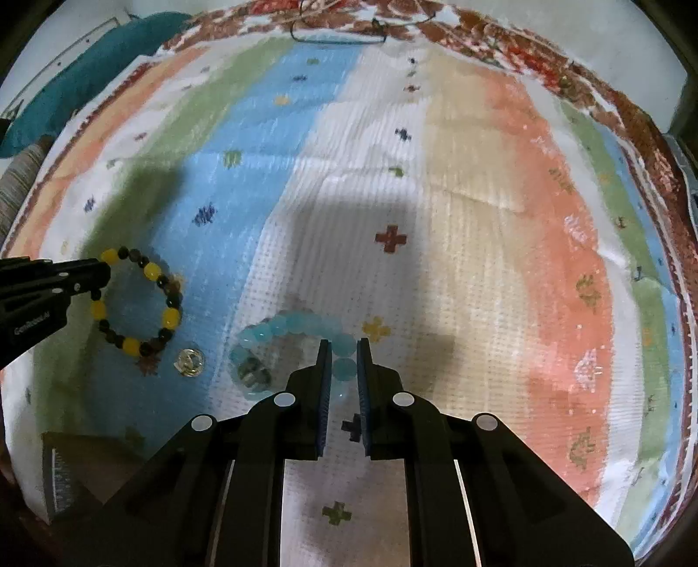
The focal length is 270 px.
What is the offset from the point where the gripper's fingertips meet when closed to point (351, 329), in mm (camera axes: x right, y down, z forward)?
(1, -11, 22)

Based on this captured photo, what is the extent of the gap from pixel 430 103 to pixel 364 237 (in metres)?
0.205

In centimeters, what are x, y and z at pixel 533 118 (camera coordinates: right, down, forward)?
(27.3, -24.6, 26.8)

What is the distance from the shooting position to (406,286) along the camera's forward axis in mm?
160

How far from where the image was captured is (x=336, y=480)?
0.119 meters

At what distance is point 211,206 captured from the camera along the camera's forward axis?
0.604 feet

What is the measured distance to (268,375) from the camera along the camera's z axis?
0.141m

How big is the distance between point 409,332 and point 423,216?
0.081 meters

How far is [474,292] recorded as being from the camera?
0.161 m

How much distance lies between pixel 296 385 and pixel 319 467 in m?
0.073

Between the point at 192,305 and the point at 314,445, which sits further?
the point at 192,305

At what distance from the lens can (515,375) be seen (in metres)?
0.143

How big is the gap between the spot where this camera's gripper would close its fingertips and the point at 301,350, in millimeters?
32

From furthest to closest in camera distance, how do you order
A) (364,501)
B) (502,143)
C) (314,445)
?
(502,143)
(364,501)
(314,445)

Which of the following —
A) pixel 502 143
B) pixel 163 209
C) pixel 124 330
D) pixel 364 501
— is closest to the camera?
pixel 364 501

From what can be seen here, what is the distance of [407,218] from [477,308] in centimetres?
7.6

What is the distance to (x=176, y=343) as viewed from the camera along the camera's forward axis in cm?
14.5

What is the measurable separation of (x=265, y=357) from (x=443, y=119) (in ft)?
0.905

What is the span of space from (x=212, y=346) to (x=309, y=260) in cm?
8.1

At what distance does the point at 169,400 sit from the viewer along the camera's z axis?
0.131 meters

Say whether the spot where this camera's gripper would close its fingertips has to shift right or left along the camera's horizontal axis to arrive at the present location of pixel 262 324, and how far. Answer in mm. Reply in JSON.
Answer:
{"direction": "left", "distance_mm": 52}

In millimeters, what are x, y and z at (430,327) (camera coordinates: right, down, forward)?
(48, 25, 151)

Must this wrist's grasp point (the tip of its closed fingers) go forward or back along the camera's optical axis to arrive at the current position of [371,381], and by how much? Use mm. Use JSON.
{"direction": "back", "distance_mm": 38}

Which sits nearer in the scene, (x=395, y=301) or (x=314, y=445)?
(x=314, y=445)

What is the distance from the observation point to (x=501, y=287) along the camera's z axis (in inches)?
6.41

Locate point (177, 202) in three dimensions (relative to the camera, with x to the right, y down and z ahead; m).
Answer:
(-0.145, -0.070, 0.187)

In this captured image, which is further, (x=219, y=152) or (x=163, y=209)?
(x=219, y=152)
